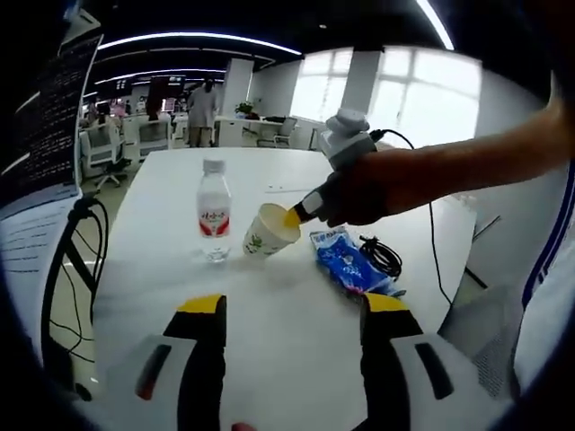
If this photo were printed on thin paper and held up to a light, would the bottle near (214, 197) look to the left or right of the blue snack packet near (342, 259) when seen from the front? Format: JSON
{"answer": "left"}
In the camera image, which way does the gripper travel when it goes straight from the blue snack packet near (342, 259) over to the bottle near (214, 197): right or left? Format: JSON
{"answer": "left"}
